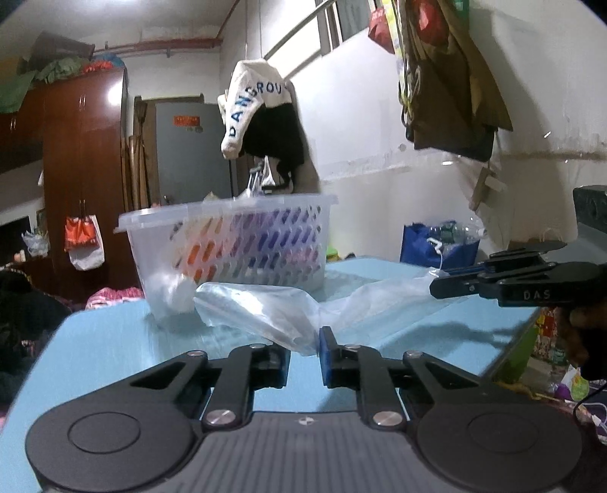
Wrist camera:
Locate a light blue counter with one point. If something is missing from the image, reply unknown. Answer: x=113, y=341
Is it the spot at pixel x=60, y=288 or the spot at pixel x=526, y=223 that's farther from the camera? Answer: spot at pixel x=60, y=288
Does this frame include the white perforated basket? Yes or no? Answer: yes
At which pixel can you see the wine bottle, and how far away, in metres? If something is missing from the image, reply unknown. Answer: unknown
